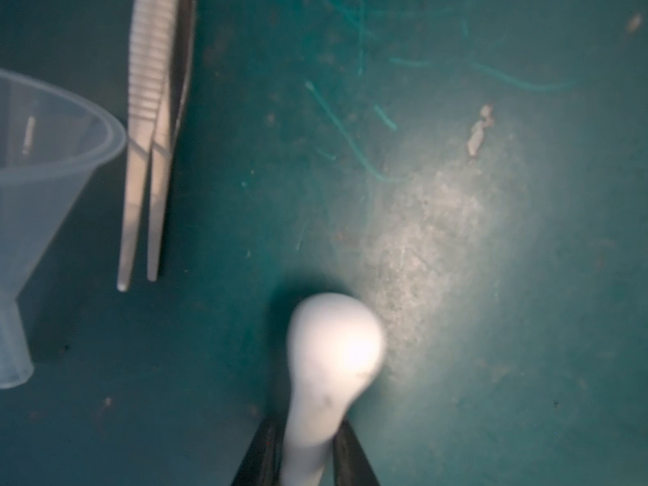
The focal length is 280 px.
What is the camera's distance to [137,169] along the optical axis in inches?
2.84

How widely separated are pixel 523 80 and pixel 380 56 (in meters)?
0.038

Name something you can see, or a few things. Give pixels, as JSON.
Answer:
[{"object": "white pestle", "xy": [333, 351]}]

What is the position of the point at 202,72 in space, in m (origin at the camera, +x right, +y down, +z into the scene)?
(-0.031, -0.040, 0.070)

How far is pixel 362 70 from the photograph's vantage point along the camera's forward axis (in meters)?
0.074

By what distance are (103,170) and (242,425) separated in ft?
0.276

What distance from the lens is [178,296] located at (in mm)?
79

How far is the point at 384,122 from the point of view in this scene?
76 mm

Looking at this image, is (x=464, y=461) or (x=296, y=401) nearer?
(x=296, y=401)

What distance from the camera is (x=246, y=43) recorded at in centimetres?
7.0

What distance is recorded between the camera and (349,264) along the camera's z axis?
82 mm

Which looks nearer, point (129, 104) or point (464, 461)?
point (129, 104)

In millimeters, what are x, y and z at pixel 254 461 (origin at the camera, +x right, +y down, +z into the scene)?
(-18, 53, 67)

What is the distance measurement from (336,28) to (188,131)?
0.045m

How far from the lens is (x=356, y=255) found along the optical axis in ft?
0.268

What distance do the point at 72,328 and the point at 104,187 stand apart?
0.043m

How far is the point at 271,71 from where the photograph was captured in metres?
0.072
